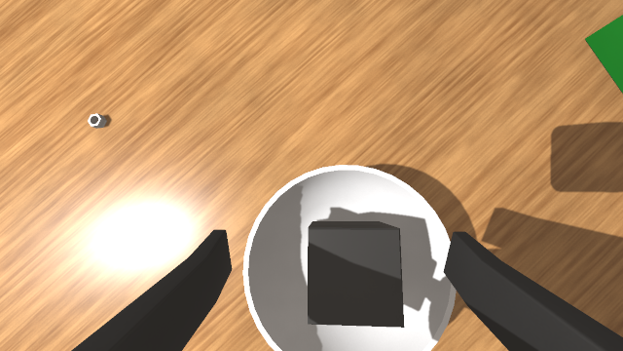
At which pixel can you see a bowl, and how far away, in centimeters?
[287, 261], 15.5 centimeters

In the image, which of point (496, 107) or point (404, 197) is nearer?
point (404, 197)

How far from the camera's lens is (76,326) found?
0.546 ft

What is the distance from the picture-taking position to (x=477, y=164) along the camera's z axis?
0.535 feet

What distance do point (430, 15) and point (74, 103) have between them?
0.291 metres

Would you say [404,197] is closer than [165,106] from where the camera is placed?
Yes

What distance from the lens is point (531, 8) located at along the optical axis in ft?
0.572

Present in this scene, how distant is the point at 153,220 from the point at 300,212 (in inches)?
4.39

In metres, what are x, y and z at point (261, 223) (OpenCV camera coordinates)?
(-0.029, 0.028, 0.135)

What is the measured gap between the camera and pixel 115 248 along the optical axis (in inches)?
6.75

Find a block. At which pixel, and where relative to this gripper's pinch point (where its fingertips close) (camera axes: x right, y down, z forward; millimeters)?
(354, 274), offset (9, 12, 5)

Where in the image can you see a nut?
(94, 119)

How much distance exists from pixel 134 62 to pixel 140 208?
4.64 inches

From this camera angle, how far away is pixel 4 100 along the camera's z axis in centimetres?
19.2

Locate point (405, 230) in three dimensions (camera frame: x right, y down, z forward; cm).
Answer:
(6.0, 3.5, 14.8)

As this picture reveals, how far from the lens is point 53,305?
16.9 cm

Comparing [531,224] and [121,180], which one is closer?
[531,224]

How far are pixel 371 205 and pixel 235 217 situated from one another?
9.7 centimetres

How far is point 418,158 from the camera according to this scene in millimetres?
166

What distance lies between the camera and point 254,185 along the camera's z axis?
0.560 feet
